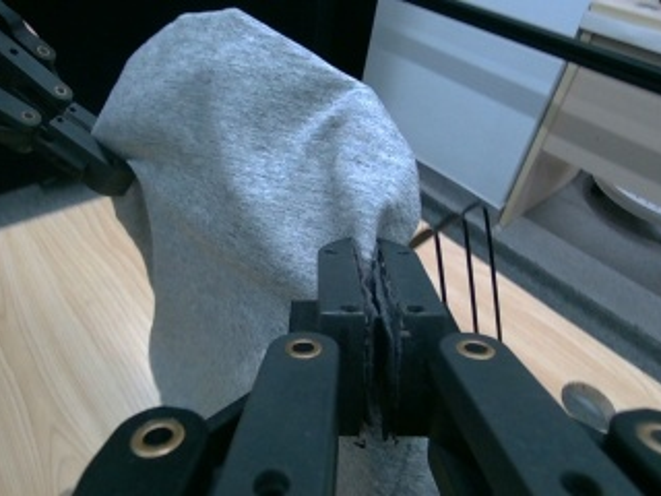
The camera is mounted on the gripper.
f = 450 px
<question>Which object lies further away from the lens, the spot at pixel (449,356) or the spot at pixel (573,94)?</question>
<answer>the spot at pixel (573,94)</answer>
<question>How far does the camera sit from the spot at pixel (102,230)?</question>
<answer>approximately 53.1 centimeters</answer>
<question>Which of the two, the spot at pixel (622,265) or the spot at pixel (657,25), is further from the camera?</question>
<answer>the spot at pixel (622,265)</answer>
<question>What's the length of the vector from the spot at pixel (622,265) to the spot at pixel (602,38)?</question>
<answer>approximately 76.0 centimeters</answer>
